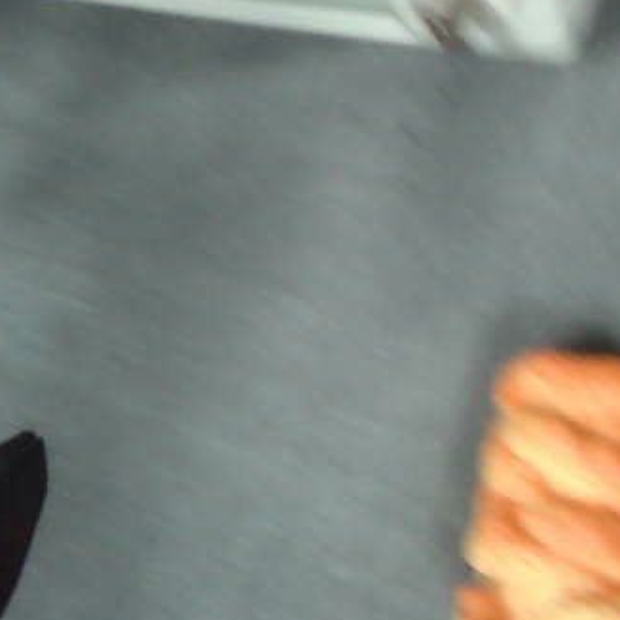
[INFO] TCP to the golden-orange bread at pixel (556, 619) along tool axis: 0.095 m.
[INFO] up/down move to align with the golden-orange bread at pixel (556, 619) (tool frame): Down by 0.123 m.
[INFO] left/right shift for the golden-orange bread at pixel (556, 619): Right by 0.058 m.
